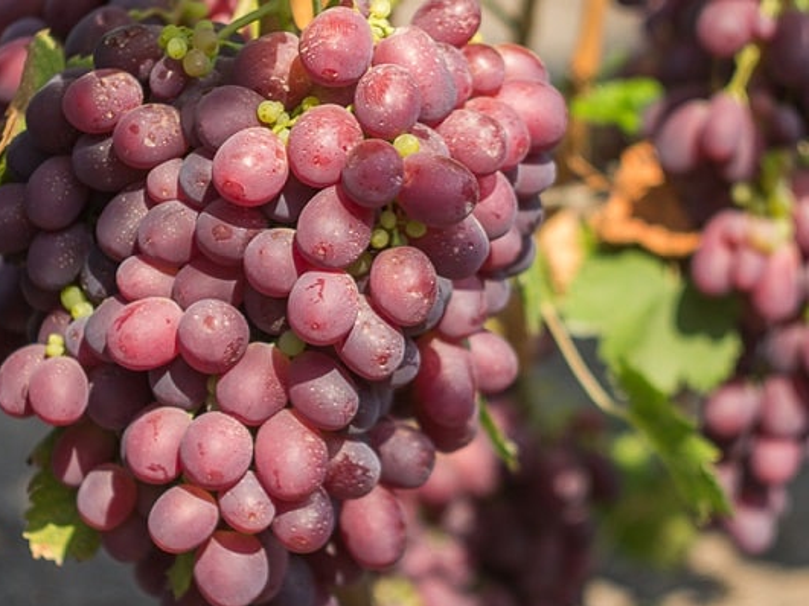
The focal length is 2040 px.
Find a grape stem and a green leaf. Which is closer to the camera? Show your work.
Grape stem: at (578, 363), depth ≈ 91.0 cm
Green leaf: at (654, 320), depth ≈ 101.6 cm
Depths: 91.0 < 101.6
Closer: grape stem
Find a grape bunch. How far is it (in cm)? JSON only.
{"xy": [502, 539], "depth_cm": 111.1}
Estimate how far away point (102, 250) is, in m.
0.710
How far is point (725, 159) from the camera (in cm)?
96.0
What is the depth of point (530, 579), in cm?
111.0
